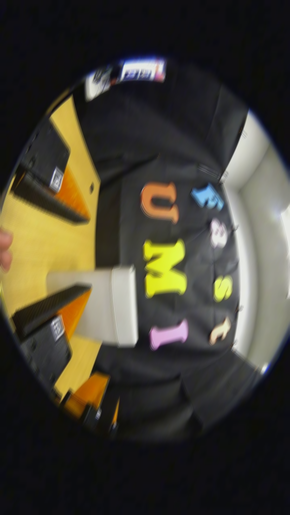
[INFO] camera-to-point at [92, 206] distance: 0.73 metres
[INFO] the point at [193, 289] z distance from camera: 0.87 metres
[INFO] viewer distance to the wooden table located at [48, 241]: 0.29 metres
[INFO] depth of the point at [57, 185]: 0.06 metres
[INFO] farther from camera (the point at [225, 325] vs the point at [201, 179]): the point at [201, 179]
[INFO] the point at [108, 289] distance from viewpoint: 0.26 metres
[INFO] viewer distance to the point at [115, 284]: 0.26 metres
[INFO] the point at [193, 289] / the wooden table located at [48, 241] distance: 1.00 metres
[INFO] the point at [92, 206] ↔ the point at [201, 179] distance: 1.07 metres
